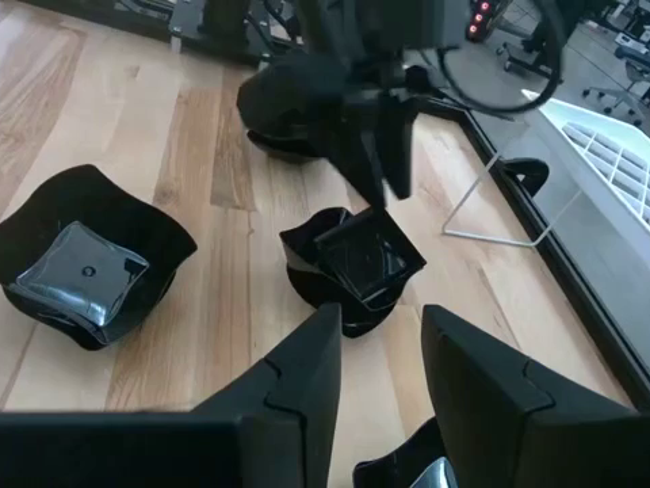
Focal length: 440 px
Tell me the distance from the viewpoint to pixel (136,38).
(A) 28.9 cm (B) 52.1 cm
(B)
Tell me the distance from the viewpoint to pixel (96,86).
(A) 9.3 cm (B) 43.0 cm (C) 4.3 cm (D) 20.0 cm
(B)
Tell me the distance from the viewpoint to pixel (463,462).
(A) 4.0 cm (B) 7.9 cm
(B)
